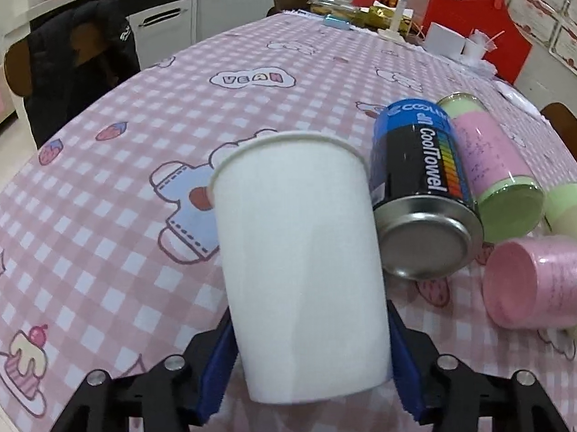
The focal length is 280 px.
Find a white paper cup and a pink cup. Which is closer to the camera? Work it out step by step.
White paper cup: at (300, 253), depth: about 8.6 cm
Pink cup: at (531, 288), depth: about 11.8 cm
Comparison: 8.6 < 11.8
Closer to the camera: white paper cup
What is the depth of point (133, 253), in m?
0.136
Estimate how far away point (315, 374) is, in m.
0.078
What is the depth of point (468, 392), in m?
0.060
